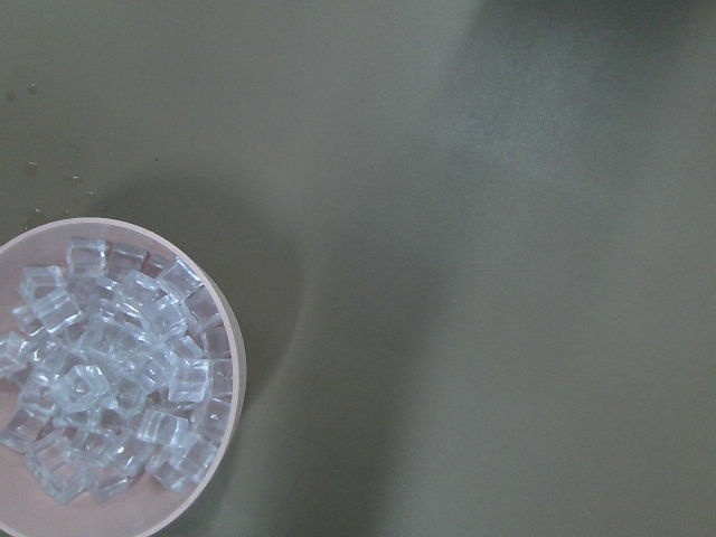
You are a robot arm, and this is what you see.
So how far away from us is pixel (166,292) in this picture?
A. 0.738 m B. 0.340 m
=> B. 0.340 m
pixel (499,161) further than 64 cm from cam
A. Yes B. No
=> B. No
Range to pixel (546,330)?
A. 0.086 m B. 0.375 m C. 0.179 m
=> B. 0.375 m
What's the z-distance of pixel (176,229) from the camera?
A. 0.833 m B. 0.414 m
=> B. 0.414 m
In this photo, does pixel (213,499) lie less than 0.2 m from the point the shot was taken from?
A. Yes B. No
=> B. No
